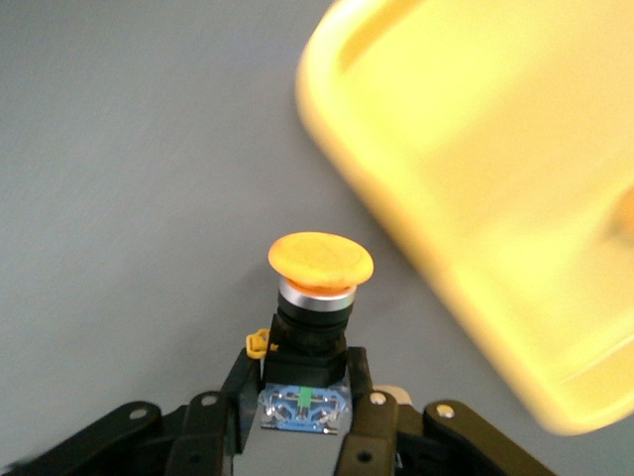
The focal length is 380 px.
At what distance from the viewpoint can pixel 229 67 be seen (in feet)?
0.69

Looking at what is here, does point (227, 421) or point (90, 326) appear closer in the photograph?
point (227, 421)

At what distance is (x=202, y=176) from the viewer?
22.7 cm

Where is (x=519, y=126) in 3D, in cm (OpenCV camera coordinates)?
(12.1, -6.8, 23.0)

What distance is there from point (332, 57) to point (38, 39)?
0.503ft

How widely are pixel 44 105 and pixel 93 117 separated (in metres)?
0.03

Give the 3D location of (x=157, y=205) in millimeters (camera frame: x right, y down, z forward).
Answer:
(-98, -20, 230)

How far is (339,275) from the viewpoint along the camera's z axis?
5.18 inches

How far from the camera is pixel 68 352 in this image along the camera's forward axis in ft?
0.84

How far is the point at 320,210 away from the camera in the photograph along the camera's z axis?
0.786 ft

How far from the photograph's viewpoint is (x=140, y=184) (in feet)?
0.74

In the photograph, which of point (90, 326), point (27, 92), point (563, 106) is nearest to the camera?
point (27, 92)

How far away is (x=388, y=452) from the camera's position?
0.290 ft

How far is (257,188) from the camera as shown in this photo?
23.2cm

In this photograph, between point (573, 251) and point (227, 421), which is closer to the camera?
point (227, 421)

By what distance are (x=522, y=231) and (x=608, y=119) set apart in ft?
0.27

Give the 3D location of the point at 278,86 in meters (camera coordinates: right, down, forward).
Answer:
(-0.023, -0.086, 0.214)

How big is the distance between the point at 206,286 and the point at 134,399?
4.14 inches

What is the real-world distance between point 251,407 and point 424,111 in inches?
7.12

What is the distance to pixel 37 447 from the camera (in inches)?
10.96

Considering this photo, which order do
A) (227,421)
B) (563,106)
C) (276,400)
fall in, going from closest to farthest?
(227,421), (276,400), (563,106)

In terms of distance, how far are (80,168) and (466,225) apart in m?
0.24

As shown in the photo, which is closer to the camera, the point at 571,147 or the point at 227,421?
the point at 227,421
